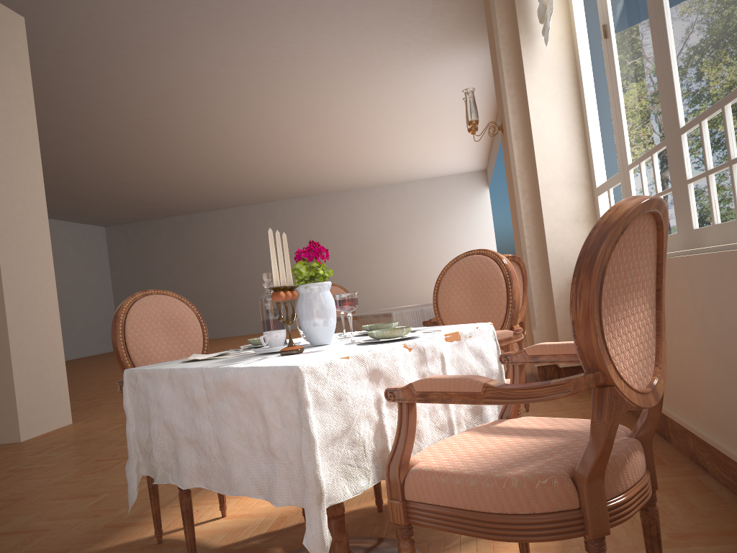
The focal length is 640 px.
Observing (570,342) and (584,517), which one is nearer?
(584,517)

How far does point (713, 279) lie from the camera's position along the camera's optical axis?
2048 mm

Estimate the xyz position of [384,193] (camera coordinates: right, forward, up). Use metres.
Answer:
(0.49, 19.27, 2.74)

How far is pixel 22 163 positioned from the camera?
5.39 meters

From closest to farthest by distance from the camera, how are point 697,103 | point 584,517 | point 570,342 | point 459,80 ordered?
1. point 584,517
2. point 570,342
3. point 697,103
4. point 459,80

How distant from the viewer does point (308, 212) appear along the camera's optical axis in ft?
64.4

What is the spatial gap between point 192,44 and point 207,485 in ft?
23.2

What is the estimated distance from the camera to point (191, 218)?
2020 centimetres

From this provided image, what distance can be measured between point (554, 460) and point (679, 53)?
6.46ft

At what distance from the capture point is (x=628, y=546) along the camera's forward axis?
1821 millimetres

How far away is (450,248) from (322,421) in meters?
17.9

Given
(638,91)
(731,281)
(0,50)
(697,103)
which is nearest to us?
(731,281)

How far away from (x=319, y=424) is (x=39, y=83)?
848cm

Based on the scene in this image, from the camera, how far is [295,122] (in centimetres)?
1141

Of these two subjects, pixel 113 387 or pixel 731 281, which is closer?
pixel 731 281

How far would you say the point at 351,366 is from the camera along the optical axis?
4.71 ft

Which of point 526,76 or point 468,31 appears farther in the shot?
point 468,31

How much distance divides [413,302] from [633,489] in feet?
58.7

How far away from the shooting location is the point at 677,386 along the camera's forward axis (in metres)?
2.56

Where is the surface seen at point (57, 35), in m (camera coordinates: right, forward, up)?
(-3.37, 6.92, 2.69)

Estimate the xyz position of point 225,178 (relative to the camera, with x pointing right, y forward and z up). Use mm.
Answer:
(-3468, 15490, 2556)

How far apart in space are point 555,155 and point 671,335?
2.14 metres

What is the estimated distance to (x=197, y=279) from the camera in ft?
66.2
